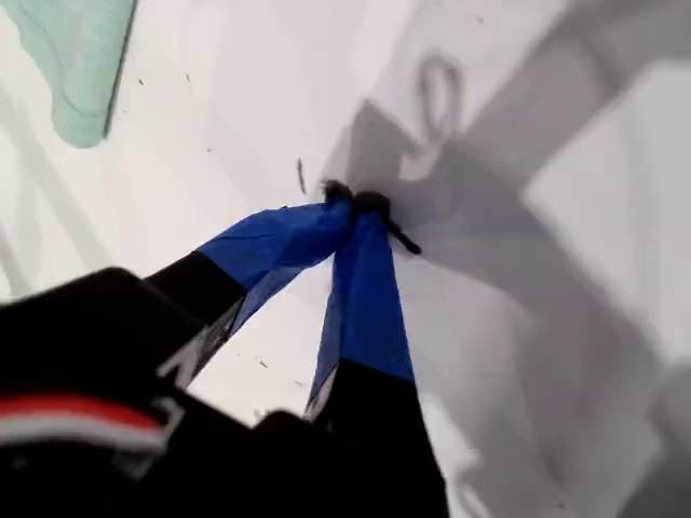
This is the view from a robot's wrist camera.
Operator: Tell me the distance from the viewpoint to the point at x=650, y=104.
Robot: Roughly 11.5 cm.
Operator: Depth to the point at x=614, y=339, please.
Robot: Roughly 13.5 cm.
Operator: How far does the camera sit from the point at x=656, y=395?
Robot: Roughly 13.2 cm.
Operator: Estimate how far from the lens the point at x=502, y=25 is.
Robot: Roughly 12.8 cm.
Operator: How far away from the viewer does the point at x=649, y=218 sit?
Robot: Roughly 12.2 cm.
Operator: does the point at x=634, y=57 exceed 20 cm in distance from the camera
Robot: No.
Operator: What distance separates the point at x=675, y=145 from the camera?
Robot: Roughly 11.5 cm.
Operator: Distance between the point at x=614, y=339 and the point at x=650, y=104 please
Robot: Roughly 5.7 cm.
